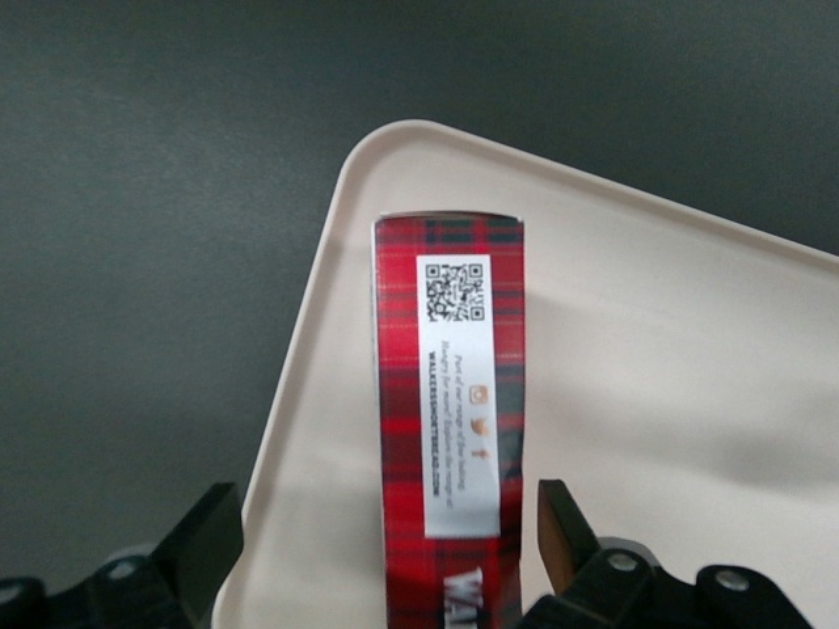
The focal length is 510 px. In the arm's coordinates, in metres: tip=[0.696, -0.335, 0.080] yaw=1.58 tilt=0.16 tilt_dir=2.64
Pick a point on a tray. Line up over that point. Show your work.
Tray: pixel (683, 326)
Spot straight below the gripper: (385, 484)
Offset right in the image: about 0.143 m
Offset up in the image: about 0.046 m
Image right, in the arm's axes = (cos(yaw), sin(yaw)) = (cos(1.58), sin(1.58)) = (-0.009, 1.000)
Image up, in the arm's axes = (-sin(yaw), cos(yaw)) = (-1.000, -0.009)
Move = offset right * image right + offset up * image up = 0.143 * (-0.009, 1.000) + 0.046 * (-1.000, -0.009) = (-0.047, 0.143) m
New position = tip + move = (0.696, -0.335) + (-0.047, 0.143) = (0.649, -0.192) m
Distance to move = sqrt((-0.047)^2 + 0.143^2) = 0.151 m
Lined up before the move (within 0.02 m)? 0.151 >= 0.02, so no
